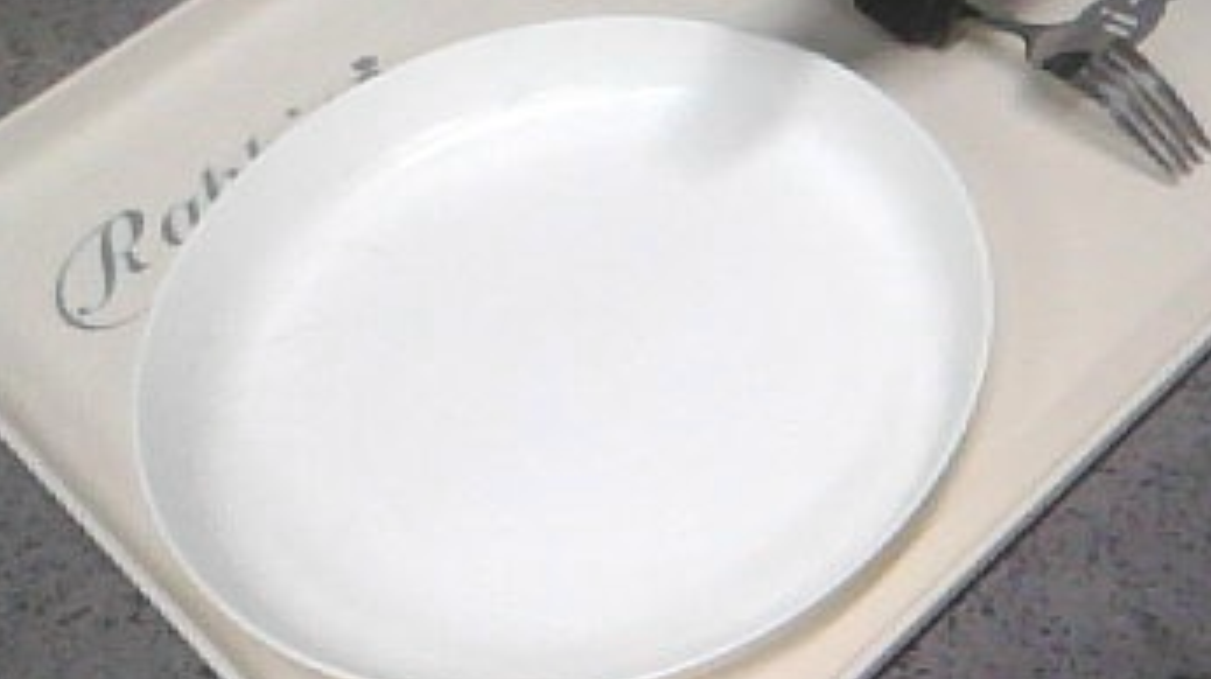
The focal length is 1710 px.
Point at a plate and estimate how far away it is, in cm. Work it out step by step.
Position in the image: (565, 358)
Edges: (141, 362), (985, 362)
Size in the image = 985 − 141 = 844 px
Physical size ≈ 18.0 cm
Distance from the camera = focal length × physical size ÷ size in the image = 1710 × 18.0 ÷ 844 = 36.5 cm
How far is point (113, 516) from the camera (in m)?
0.367
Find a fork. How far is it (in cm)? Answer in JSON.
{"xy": [1086, 50], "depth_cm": 40.2}
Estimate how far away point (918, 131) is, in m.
0.385
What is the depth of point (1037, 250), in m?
0.389
